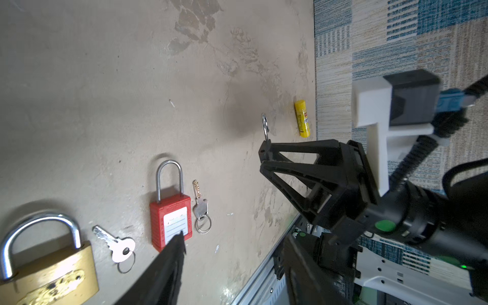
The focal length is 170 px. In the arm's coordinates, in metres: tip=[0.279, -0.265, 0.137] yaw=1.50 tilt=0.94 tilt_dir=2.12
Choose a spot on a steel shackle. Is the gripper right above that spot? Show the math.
Steel shackle: at (44, 216)
Spot straight below the gripper: (141, 202)
Error right in the picture ≈ -0.068 m
Error up in the picture ≈ 0.006 m (measured parallel to the ground, though from here the point appears below the landing spot)
Picture right, in the arm's axes = (cos(yaw), sin(yaw)) = (cos(1.50), sin(1.50)) = (0.071, 0.997)
Picture up, in the arm's axes = (-sin(yaw), cos(yaw)) = (-0.997, 0.071)
Move = error right * picture right + error up * picture up = -0.068 * (0.071, 0.997) + 0.006 * (-0.997, 0.071) = (-0.011, -0.067) m
Target = tip + move = (0.279, -0.265) + (-0.011, -0.067) = (0.268, -0.332) m
Distance to move = sqrt((-0.011)^2 + (-0.067)^2) = 0.068 m
Lined up (within 0.02 m)? 0.068 >= 0.02, so no
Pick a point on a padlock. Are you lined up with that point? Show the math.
Padlock: at (170, 210)
Spot straight below the gripper: (141, 202)
Error right in the picture ≈ 0.021 m
Error up in the picture ≈ -0.009 m
Picture right, in the arm's axes = (cos(yaw), sin(yaw)) = (cos(1.50), sin(1.50)) = (0.071, 0.997)
Picture up, in the arm's axes = (-sin(yaw), cos(yaw)) = (-0.997, 0.071)
Move = error right * picture right + error up * picture up = 0.021 * (0.071, 0.997) + (-0.009) * (-0.997, 0.071) = (0.010, 0.020) m
Target = tip + move = (0.279, -0.265) + (0.010, 0.020) = (0.289, -0.245) m
Distance to move = sqrt(0.010^2 + 0.020^2) = 0.022 m
Lined up (within 0.02 m)? 0.022 >= 0.02, so no
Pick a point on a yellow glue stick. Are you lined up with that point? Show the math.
Yellow glue stick: at (300, 108)
Spot straight below the gripper: (141, 202)
Error right in the picture ≈ 0.381 m
Error up in the picture ≈ 0.154 m
Picture right, in the arm's axes = (cos(yaw), sin(yaw)) = (cos(1.50), sin(1.50)) = (0.071, 0.997)
Picture up, in the arm's axes = (-sin(yaw), cos(yaw)) = (-0.997, 0.071)
Move = error right * picture right + error up * picture up = 0.381 * (0.071, 0.997) + 0.154 * (-0.997, 0.071) = (-0.126, 0.391) m
Target = tip + move = (0.279, -0.265) + (-0.126, 0.391) = (0.153, 0.126) m
Distance to move = sqrt((-0.126)^2 + 0.391^2) = 0.411 m
Lined up (within 0.02 m)? 0.411 >= 0.02, so no
